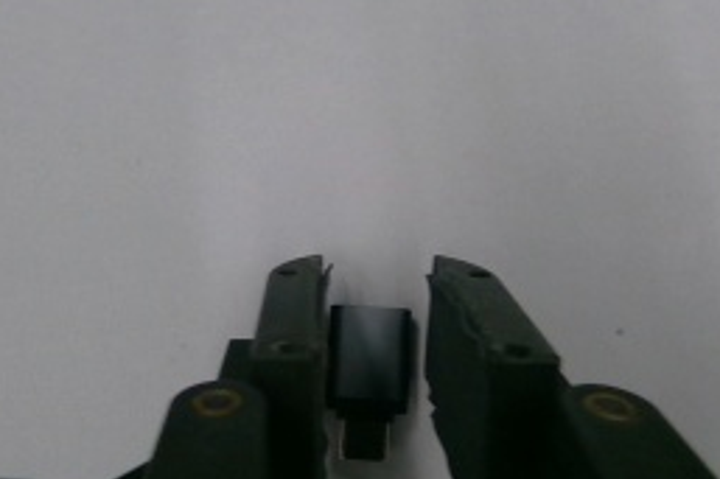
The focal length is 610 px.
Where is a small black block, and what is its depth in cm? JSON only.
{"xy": [368, 359], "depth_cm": 10.3}
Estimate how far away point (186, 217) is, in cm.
11.9
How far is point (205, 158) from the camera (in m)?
0.122
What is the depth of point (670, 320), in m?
0.113
